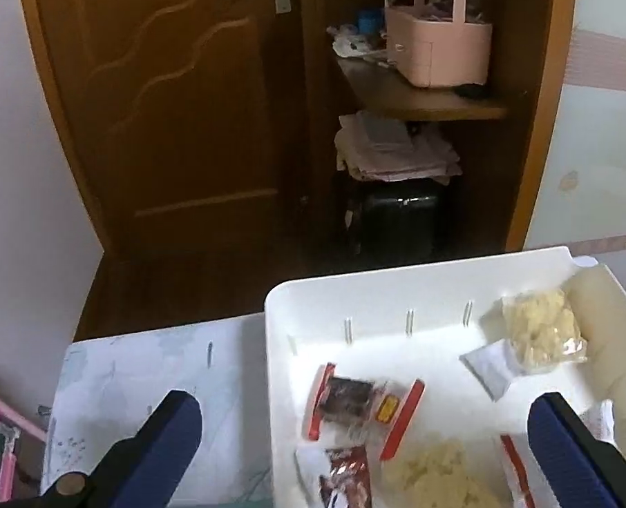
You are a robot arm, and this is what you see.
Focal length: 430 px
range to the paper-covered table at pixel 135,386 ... 15.2 inches
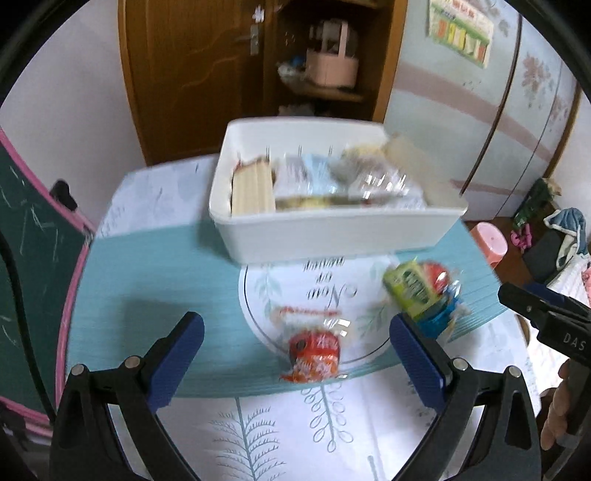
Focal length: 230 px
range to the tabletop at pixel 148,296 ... 8.9 inches
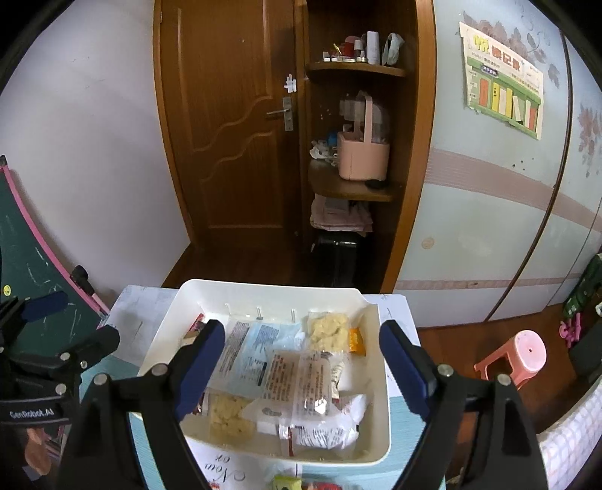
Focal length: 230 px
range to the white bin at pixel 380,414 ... 8.2 inches
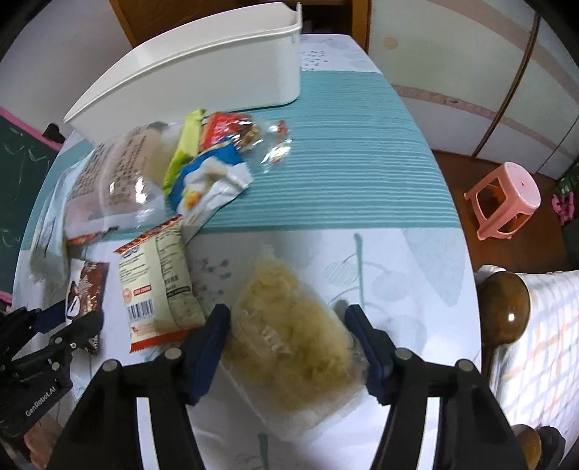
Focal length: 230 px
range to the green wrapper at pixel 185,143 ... 5.9 inches
